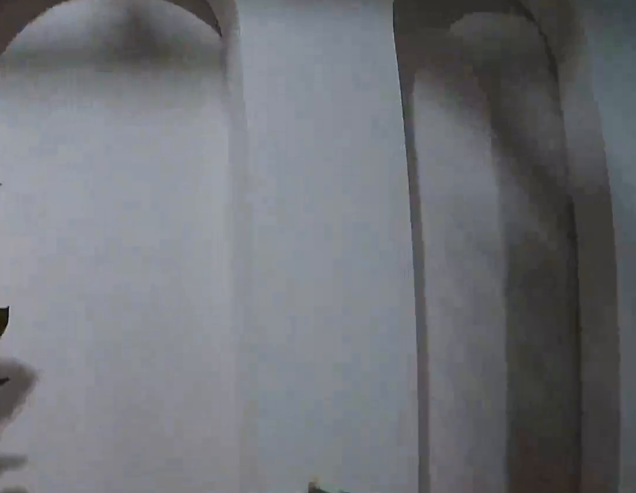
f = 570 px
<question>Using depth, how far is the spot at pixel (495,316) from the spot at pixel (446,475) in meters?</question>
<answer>0.6 m</answer>
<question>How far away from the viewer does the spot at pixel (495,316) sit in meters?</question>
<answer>2.2 m</answer>
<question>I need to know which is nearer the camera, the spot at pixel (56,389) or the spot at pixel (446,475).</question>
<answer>The spot at pixel (56,389)</answer>
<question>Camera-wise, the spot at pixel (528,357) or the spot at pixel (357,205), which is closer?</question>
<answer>The spot at pixel (357,205)</answer>
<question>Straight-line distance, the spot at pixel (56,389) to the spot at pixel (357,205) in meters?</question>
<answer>1.1 m</answer>
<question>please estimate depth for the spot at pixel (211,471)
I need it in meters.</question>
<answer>1.7 m</answer>
